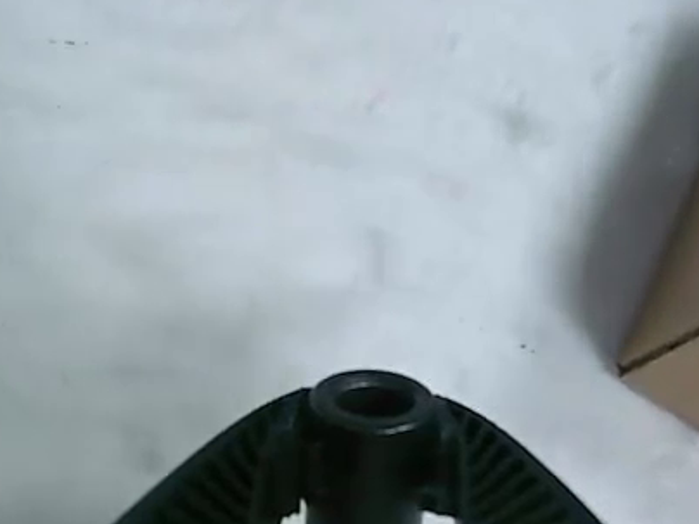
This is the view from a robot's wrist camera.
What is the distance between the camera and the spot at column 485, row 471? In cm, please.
10.8 cm.

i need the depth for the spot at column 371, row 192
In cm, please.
19.8 cm.

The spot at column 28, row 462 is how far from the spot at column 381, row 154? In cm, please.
10.8 cm.

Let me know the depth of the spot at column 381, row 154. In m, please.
0.204 m.

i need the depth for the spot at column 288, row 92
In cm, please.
20.7 cm.

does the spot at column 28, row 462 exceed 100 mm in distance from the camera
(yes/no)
Yes.

